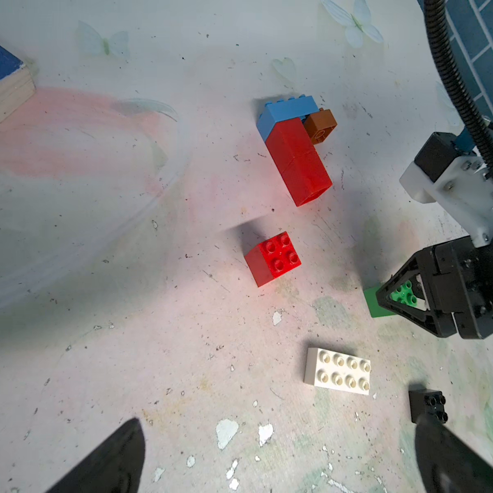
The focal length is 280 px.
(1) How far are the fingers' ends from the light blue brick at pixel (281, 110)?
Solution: The gap is 27 cm.
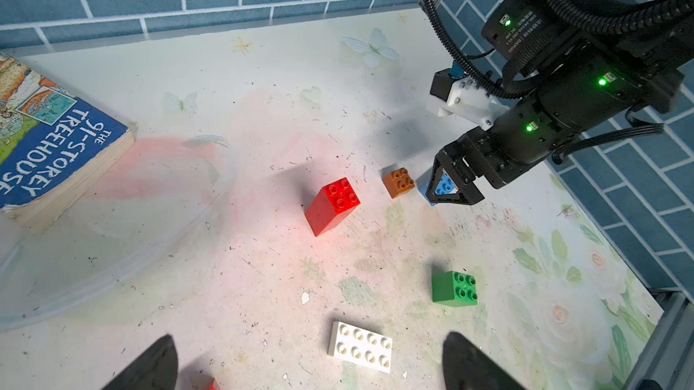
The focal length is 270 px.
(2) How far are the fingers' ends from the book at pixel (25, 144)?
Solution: The gap is 34 cm.
